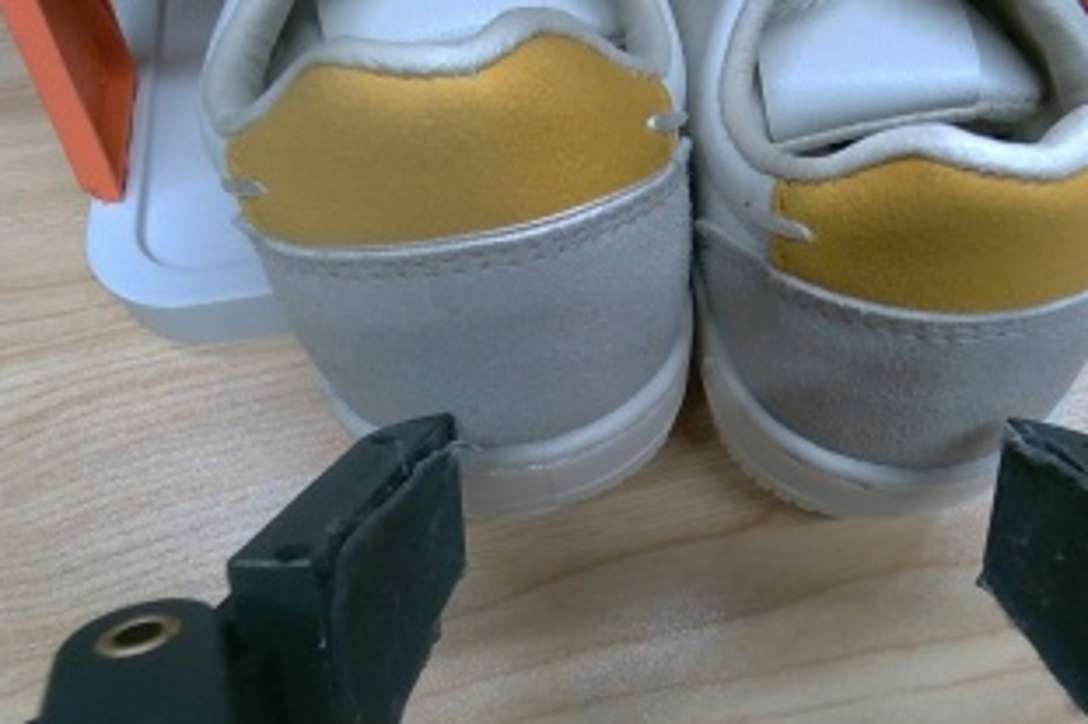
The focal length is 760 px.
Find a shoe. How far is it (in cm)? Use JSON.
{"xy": [446, 141], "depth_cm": 6.6}
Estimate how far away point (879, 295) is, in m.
0.090
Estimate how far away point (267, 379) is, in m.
0.152
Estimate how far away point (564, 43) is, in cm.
6.7
